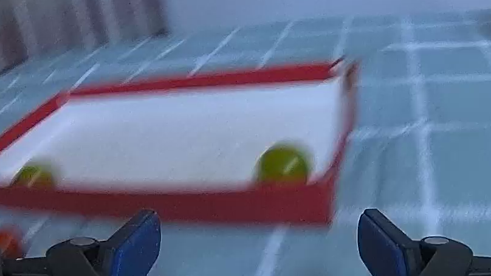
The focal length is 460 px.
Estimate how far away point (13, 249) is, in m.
0.263
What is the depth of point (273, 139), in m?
0.369
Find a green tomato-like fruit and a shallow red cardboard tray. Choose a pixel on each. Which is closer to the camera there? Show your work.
Green tomato-like fruit: pixel (283, 163), depth: about 28.1 cm
Shallow red cardboard tray: pixel (313, 95), depth: about 41.7 cm
Depths: 28.1 < 41.7
Closer: green tomato-like fruit
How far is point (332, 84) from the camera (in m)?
0.413
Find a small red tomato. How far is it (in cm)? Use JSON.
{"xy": [6, 237], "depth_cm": 26.4}
